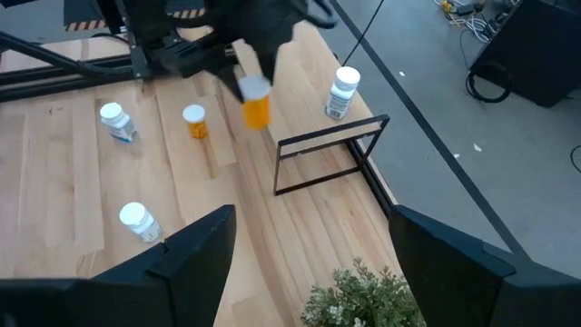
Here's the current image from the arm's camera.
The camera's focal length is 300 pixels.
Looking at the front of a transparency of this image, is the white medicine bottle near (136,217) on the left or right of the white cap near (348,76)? left
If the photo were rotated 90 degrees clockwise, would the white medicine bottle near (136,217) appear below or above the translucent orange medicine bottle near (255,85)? above
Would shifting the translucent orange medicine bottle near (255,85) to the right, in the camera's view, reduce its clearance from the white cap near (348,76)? yes
